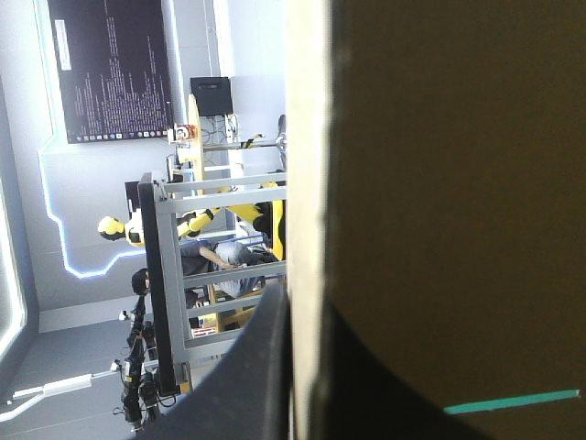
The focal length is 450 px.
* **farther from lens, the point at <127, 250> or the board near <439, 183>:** The point at <127, 250>
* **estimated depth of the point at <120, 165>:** 4.87 meters
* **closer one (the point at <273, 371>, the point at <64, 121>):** The point at <273, 371>
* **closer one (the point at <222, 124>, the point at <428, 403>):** The point at <428, 403>
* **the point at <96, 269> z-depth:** 5.03 meters
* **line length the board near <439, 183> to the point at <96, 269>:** 5.45 meters
